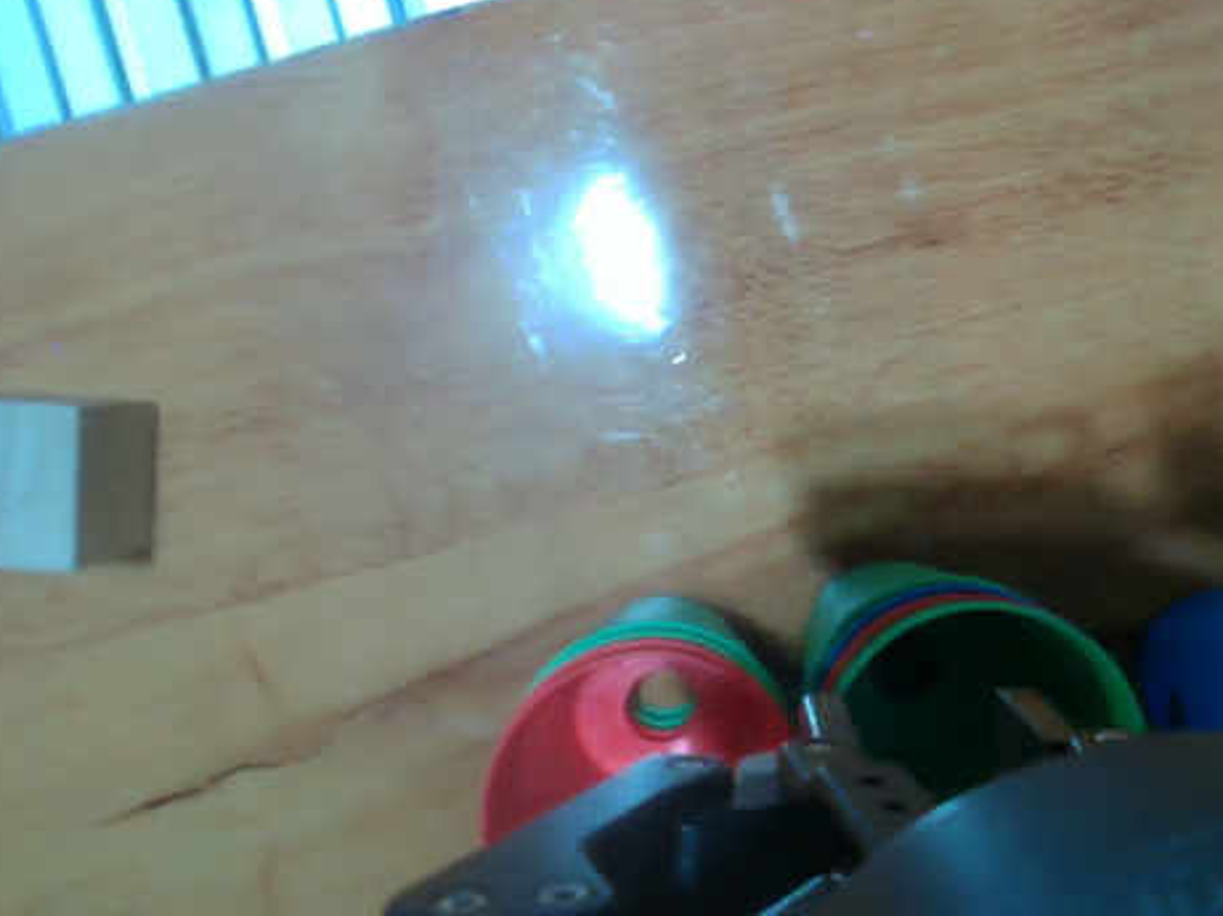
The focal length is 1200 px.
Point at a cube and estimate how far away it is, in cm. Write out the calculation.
Pixel: (27, 463)
Edges: (26, 568), (35, 396)
Span in pixels = sqrt((35 - 26)**2 + (568 - 396)**2) = 172 px
Actual span ~ 4.9 cm
Distance from the camera = focal length * actual span / span in pixels = 1200 * 4.9 / 172 = 34.2 cm
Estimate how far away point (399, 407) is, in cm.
39.3
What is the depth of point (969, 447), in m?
0.399
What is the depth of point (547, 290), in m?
0.392
